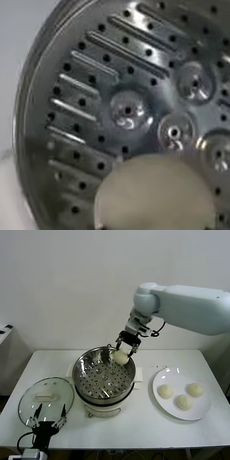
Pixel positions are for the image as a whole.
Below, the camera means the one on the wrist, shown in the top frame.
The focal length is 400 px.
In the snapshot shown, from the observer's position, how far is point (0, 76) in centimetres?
48.6

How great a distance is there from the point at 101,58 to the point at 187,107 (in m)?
0.092

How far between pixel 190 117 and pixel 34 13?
0.243 m

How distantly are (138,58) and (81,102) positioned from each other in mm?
66

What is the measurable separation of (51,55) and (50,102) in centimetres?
4.0

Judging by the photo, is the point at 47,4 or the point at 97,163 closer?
the point at 97,163

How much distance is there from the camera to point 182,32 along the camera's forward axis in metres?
0.374

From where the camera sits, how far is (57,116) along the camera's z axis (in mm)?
350

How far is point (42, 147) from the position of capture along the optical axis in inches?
13.60

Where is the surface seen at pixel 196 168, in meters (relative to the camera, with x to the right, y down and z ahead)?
(0.079, 0.052, 0.374)

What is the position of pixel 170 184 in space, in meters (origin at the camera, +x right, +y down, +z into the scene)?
(0.033, 0.042, 0.233)

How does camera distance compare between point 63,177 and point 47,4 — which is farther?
point 47,4

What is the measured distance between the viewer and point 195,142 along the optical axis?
0.375 meters

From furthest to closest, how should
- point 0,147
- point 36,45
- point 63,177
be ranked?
point 0,147 > point 63,177 > point 36,45

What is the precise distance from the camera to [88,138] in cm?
35.6

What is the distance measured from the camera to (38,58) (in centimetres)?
30.8

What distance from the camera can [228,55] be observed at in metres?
0.383
